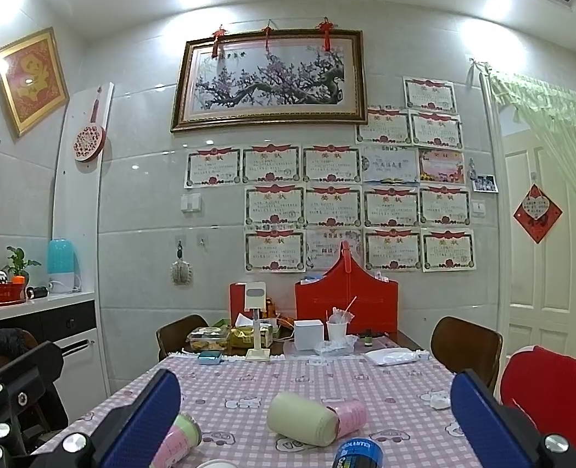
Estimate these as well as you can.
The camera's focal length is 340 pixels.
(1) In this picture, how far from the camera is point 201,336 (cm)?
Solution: Close to 109.0 cm.
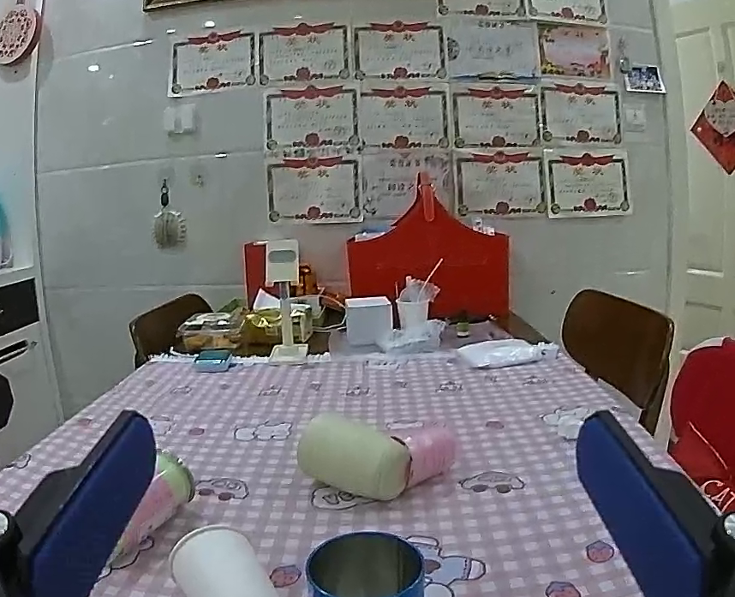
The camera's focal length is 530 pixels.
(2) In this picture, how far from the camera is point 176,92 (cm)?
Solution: Close to 142.9 cm.
